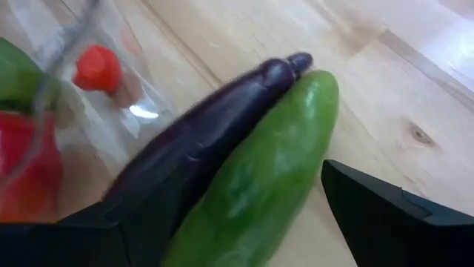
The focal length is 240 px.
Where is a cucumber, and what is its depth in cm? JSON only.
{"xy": [266, 178], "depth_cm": 11.7}
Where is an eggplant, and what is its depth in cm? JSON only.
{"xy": [201, 141], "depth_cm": 12.9}
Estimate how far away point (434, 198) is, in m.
0.139
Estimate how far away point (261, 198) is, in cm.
11.4
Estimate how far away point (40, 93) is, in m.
0.175
